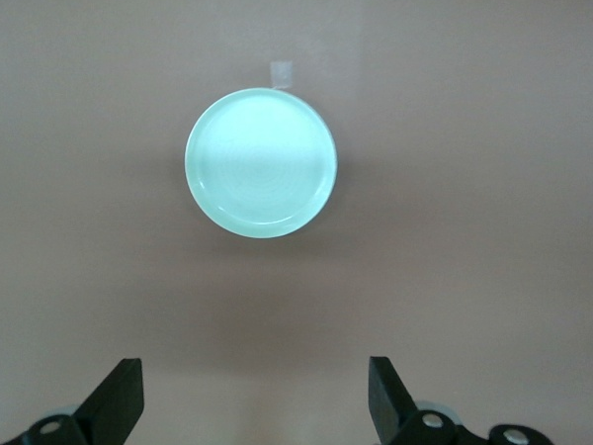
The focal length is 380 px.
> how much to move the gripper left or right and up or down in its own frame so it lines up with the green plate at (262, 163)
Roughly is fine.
0.01 metres to the left / 0.11 metres up.
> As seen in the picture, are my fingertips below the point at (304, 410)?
No.
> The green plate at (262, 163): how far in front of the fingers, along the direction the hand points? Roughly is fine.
About 0.33 metres.
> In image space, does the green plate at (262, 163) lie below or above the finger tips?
Above.
